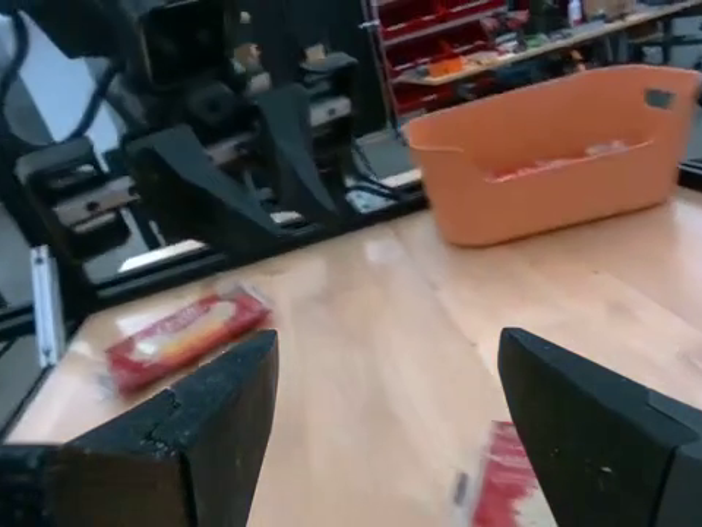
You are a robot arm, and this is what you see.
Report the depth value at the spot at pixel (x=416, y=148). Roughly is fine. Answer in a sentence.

The spot at pixel (x=416, y=148) is at a depth of 47 centimeters.

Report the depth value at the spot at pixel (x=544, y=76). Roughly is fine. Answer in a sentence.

The spot at pixel (x=544, y=76) is at a depth of 305 centimeters.

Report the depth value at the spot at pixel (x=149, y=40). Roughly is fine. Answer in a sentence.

The spot at pixel (x=149, y=40) is at a depth of 21 centimeters.

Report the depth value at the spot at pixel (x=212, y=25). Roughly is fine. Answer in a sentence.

The spot at pixel (x=212, y=25) is at a depth of 23 centimeters.

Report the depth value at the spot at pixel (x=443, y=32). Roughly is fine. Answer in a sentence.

The spot at pixel (x=443, y=32) is at a depth of 359 centimeters.

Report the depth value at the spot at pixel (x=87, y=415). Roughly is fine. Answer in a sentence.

The spot at pixel (x=87, y=415) is at a depth of 41 centimeters.

